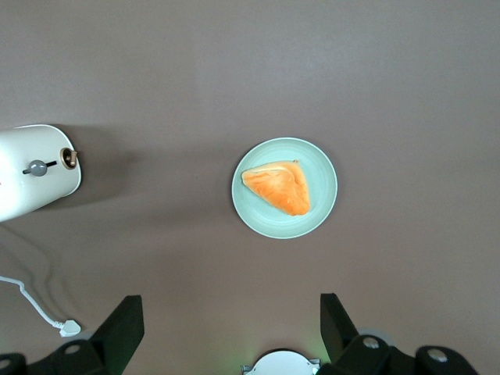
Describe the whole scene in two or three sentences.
A camera looks down on a plain greyish-brown surface with a pale green plate holding a golden-brown pastry. A white appliance with a grey knob is partly visible at the left edge, with a white cable and plug below it. Black robot parts and a white rounded object show along the bottom edge.
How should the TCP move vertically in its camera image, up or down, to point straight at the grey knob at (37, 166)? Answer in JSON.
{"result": "up"}
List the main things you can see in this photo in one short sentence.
There is a golden pastry on a plate, a white appliance with a knob, a white cable with a plug, a white rounded object at the bottom edge, and black gripper parts.
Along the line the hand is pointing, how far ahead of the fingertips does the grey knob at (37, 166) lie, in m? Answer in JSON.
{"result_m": 0.280}
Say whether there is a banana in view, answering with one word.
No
